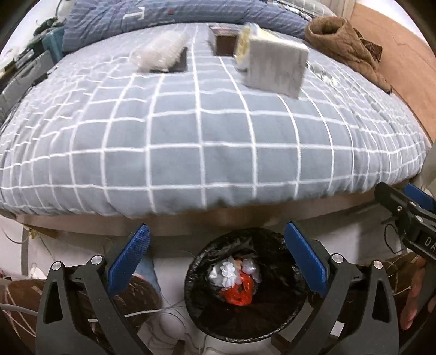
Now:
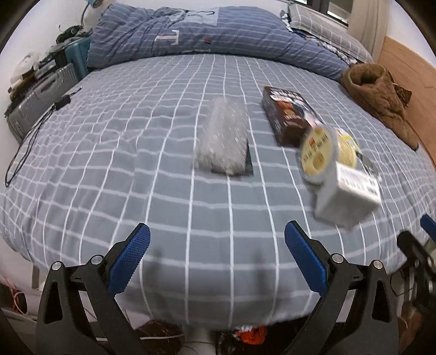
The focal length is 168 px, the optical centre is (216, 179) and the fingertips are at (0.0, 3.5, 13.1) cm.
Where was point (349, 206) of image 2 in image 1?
[273, 59]
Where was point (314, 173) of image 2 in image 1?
[243, 58]
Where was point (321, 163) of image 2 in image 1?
[246, 48]
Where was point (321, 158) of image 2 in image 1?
[246, 44]
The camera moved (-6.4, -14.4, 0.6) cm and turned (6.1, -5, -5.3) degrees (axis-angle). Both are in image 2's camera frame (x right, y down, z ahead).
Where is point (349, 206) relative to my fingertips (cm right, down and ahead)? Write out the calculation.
Match in image 1: (273, 59)
Lens distortion: too large to triangulate
Depth ≈ 14.8 cm
Right of the camera ≈ 15.5 cm
Down from the camera ≈ 3.1 cm
From the fingertips = (right, down, depth) - fingertips = (15.5, 3.1, 14.8) - (0.0, 3.5, 13.1) = (15.5, -0.4, 1.7) cm
Between the fingers? no
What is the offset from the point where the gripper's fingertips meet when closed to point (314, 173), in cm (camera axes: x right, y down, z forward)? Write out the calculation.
Match in image 1: (243, 58)
Lens distortion: too large to triangulate
Depth ≈ 20.8 cm
Right of the camera ≈ 13.8 cm
Down from the camera ≈ -0.9 cm
From the fingertips = (right, down, depth) - fingertips = (13.8, -0.9, 20.8) - (0.0, 3.5, 13.1) = (13.8, -4.4, 7.7) cm
Between the fingers? no
